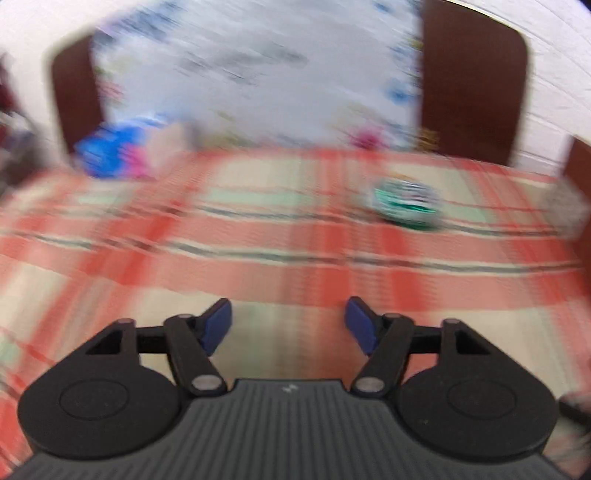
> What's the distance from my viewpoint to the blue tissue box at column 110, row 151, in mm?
Roughly 299 mm.
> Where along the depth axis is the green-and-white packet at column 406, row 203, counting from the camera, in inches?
About 8.5 in from the camera.
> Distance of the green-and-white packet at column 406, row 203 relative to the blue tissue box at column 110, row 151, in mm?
Best guess: 355 mm.
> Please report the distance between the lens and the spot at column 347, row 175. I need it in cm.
29.1 cm, roughly.
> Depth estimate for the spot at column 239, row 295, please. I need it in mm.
It's roughly 174 mm from the lens.
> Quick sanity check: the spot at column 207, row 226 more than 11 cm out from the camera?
yes
